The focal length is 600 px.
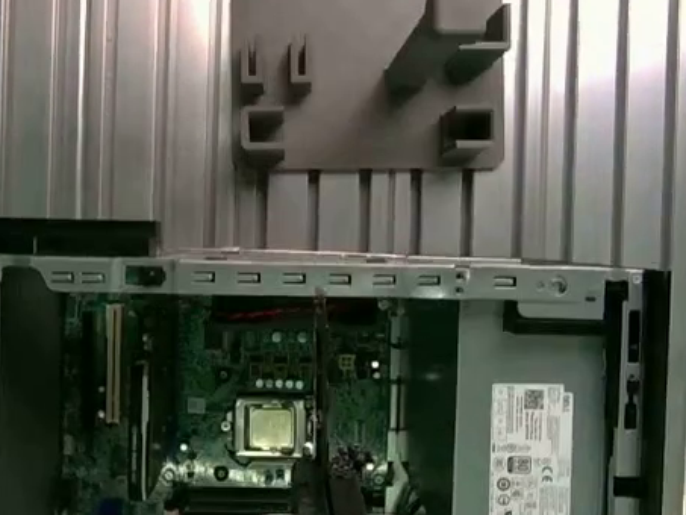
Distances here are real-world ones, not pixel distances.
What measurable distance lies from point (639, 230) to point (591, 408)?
22.1cm

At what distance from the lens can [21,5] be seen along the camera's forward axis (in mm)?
432

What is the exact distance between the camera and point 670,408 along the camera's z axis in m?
0.500

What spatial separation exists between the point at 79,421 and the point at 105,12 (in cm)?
31.0

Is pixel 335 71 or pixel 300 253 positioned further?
pixel 335 71

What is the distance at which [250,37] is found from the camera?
44.7 cm

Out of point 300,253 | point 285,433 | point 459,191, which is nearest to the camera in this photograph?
point 300,253

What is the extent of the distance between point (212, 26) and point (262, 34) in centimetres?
3.9

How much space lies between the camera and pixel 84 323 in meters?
0.426

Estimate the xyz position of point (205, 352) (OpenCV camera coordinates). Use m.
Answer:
(-0.103, 0.071, 0.442)

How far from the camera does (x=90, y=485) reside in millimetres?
434

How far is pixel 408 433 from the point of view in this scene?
1.456ft

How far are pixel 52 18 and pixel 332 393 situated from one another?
0.356 meters

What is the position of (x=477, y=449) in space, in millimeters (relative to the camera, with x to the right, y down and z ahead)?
(69, 99, 319)

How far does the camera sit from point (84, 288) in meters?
0.280

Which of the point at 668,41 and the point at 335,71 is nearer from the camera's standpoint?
the point at 335,71

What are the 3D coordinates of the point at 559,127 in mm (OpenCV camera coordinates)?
(168, -101, 483)

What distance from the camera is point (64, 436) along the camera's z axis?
430mm

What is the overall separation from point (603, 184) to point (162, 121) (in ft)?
1.135

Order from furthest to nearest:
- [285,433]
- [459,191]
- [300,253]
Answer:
[459,191] > [285,433] > [300,253]

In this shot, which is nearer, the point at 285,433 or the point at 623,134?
the point at 285,433

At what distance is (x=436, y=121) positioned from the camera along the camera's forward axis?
0.464 meters

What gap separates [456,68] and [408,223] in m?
0.120
